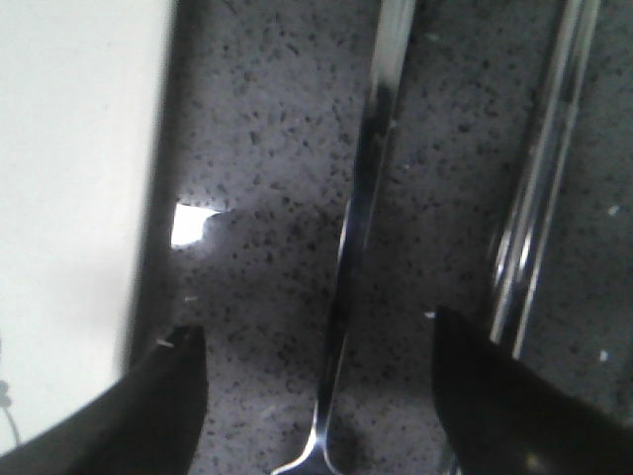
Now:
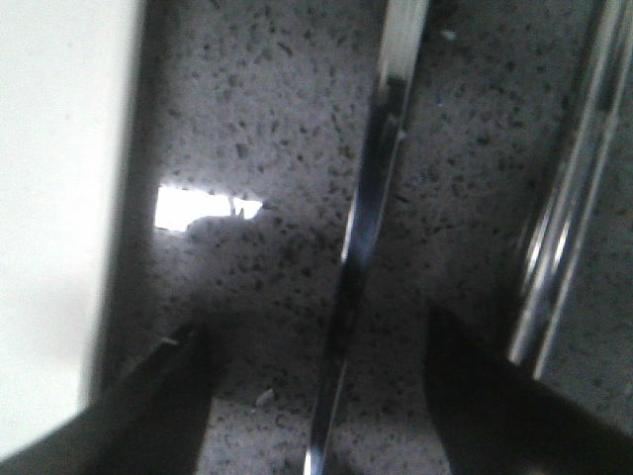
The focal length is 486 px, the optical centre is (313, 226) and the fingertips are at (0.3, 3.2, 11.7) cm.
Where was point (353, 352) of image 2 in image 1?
[354, 321]
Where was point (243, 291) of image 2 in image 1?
[256, 263]
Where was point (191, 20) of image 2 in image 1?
[213, 24]
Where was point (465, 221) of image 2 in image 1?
[449, 199]
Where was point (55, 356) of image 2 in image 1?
[90, 323]
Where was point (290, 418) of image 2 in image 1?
[299, 382]
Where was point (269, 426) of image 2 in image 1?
[280, 390]
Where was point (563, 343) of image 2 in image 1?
[541, 312]
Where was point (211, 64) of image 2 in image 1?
[229, 62]
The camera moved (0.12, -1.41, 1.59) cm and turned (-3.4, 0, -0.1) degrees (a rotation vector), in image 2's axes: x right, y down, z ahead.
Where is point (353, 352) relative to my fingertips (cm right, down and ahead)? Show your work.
Same point in image 1: (354, 321)
Lens distortion: small
With the camera's turn undone = (354, 321) rotated by (3.4, 0, 0.1) degrees = (353, 291)
Parallax in y = 291 - 352 = -61 px
Pixels from centre = 291 - 226 = 65 px
Depth = (focal length * move down - pixels from centre * move ahead) / parallax = (486 * (-1.41) - 65 * 1.59) / (-61) = (-685.26 - 103.35) / (-61) = -788.61 / (-61) = 12.9 cm
Right of the camera = (x - centre x) * depth / focal length = (353 - 313) * 12.9 / 486 = 1.1 cm
Down from the camera = (y - centre y) * depth / focal length = (352 - 226) * 12.9 / 486 = 3.3 cm
Offset = (right, down, depth) - fingertips = (1.1, 3.3, 12.9) - (0.3, 3.2, 11.7) = (0.8, 0.1, 1.2) cm
If I closed now, would that point be between the fingertips? maybe
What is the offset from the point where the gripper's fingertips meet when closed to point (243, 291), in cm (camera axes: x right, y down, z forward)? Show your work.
Same point in image 1: (256, 263)
Lens distortion: small
With the camera's turn undone = (256, 263) rotated by (3.4, 0, 0.1) degrees = (256, 234)
Parallax in y = 234 - 291 = -57 px
Pixels from centre = 234 - 226 = 8 px
Depth = (focal length * move down - pixels from centre * move ahead) / parallax = (486 * (-1.41) - 8 * 1.59) / (-57) = (-685.26 - 12.72) / (-57) = -697.98 / (-57) = 12.2 cm
Right of the camera = (x - centre x) * depth / focal length = (243 - 313) * 12.2 / 486 = -1.8 cm
Down from the camera = (y - centre y) * depth / focal length = (291 - 226) * 12.2 / 486 = 1.6 cm
Offset = (right, down, depth) - fingertips = (-1.8, 1.6, 12.2) - (0.3, 3.2, 11.7) = (-2.1, -1.6, 0.5) cm
If I closed now, would that point be between the fingertips? maybe
